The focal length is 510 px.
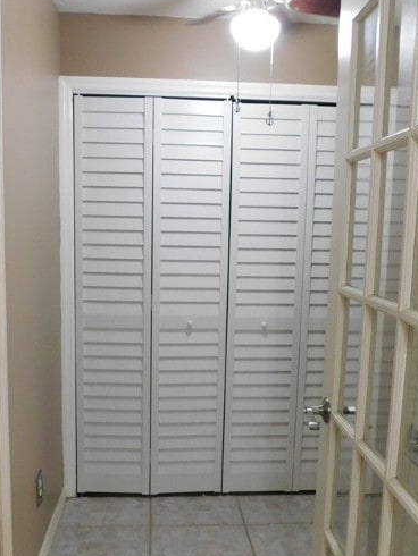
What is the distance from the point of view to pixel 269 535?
243 centimetres

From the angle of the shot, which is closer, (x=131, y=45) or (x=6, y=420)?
(x=6, y=420)

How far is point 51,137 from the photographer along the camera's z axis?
7.57ft

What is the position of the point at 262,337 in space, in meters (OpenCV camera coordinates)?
(0.28, 0.32, 2.71)

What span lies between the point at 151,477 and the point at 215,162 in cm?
169

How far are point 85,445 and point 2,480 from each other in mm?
1128

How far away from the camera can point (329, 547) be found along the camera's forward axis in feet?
4.64

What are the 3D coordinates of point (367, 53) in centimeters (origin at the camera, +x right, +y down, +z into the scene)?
(40, -57, 134)

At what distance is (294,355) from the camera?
8.93 ft

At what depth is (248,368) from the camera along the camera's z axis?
2.71 metres

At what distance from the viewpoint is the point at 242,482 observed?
2.78 meters

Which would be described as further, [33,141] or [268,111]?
[268,111]

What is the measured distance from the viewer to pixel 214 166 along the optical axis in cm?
257

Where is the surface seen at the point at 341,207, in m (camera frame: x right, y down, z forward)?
(0.36, -0.19, 1.42)

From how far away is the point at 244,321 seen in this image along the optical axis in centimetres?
268

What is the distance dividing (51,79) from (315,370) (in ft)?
6.31

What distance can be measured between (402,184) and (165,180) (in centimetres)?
158

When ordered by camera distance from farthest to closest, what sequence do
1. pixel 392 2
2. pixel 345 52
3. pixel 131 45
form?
pixel 131 45
pixel 345 52
pixel 392 2

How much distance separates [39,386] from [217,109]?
1557 millimetres

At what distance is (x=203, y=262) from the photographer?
262cm

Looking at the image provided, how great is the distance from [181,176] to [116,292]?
0.67 meters

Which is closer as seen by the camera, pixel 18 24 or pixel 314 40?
pixel 18 24

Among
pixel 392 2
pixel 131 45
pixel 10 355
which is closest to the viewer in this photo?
pixel 392 2
